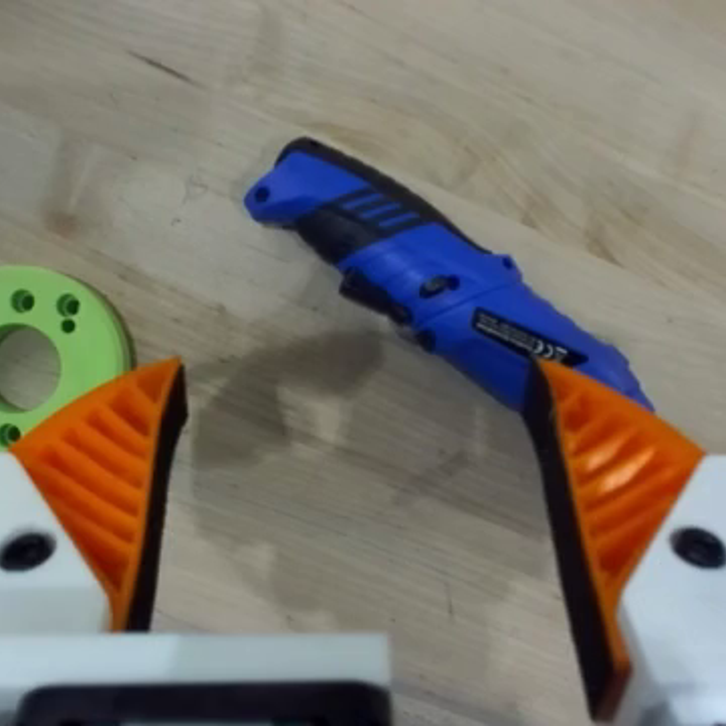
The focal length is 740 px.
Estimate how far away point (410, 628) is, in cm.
34.1
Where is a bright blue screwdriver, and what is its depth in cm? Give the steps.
Position in the image: (450, 303)
Endpoints: (419, 344), (484, 249)
Size in the image = √((484 − 419)² + (344 − 249)²) = 115 px
Actual size ≈ 4.9 cm
Distance = focal length × actual size / size in the image = 740 × 4.9 / 115 = 31.5 cm
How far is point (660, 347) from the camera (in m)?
0.352
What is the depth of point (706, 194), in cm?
35.6
